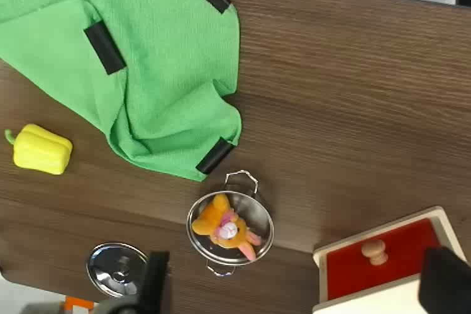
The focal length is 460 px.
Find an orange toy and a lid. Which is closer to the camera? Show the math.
Orange toy: pixel (218, 223), depth ≈ 52.6 cm
Lid: pixel (117, 260), depth ≈ 62.1 cm
Depths: 52.6 < 62.1
Answer: orange toy
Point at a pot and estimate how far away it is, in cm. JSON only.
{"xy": [241, 191], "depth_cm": 52.9}
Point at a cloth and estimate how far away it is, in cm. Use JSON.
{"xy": [154, 105], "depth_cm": 49.9}
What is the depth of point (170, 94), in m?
0.491
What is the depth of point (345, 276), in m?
0.478
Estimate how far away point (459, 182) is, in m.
0.478
